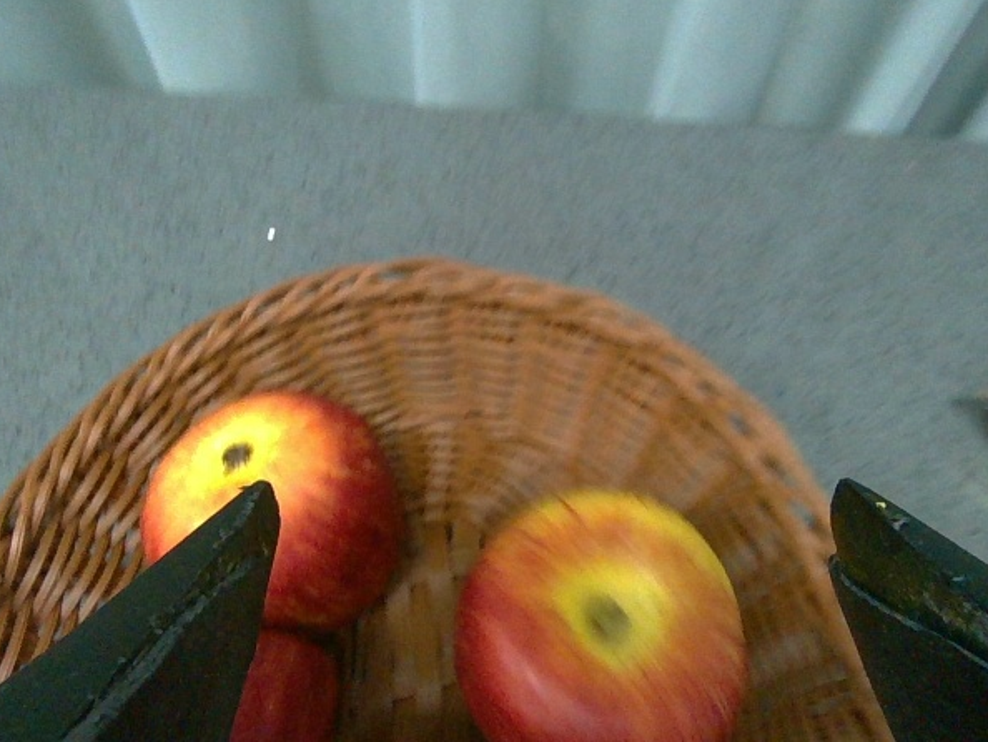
How far is the apple basket at (508, 388) from the end effector fingertips, in inches? Number only.
5.5

